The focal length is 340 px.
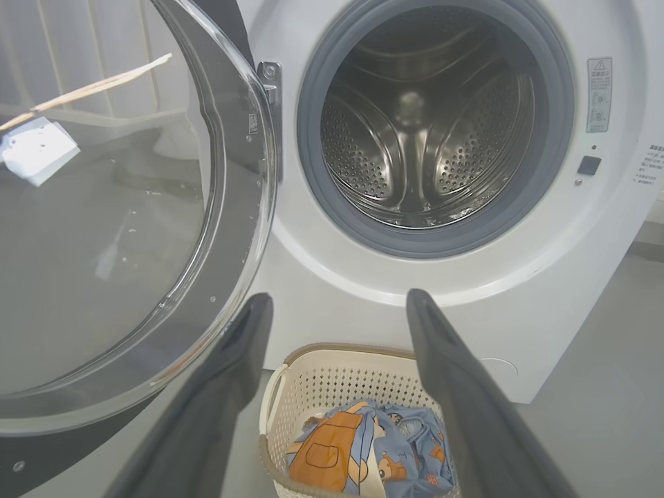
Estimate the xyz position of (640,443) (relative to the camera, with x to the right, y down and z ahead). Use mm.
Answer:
(539, 342, 560)

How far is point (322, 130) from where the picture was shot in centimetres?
45.2

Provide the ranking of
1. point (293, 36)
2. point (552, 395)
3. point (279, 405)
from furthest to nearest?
point (552, 395) → point (279, 405) → point (293, 36)

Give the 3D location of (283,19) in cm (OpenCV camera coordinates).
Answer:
(-5.1, -24.0, 35.2)

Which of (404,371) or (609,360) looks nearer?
(404,371)

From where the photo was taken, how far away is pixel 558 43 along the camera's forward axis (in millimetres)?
328

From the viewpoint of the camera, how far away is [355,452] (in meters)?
0.418

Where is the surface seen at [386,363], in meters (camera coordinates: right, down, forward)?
(0.086, 0.181, 0.545)

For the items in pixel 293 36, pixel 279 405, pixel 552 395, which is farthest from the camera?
pixel 552 395

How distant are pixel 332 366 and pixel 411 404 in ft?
0.484

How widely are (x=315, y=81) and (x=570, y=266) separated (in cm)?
40.1

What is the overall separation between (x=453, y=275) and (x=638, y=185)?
0.245 metres

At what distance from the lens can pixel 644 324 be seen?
829 mm

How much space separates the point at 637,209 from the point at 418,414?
0.413 m

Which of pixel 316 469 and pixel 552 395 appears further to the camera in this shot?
pixel 552 395

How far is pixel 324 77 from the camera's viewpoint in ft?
1.238

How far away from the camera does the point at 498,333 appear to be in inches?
20.25

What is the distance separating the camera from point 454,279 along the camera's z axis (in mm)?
495

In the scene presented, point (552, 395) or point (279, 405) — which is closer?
point (279, 405)

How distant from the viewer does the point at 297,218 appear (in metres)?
0.475

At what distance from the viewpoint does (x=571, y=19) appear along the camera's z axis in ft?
1.034

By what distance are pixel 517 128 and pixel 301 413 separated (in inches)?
20.01

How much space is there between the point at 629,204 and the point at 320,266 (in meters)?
0.399
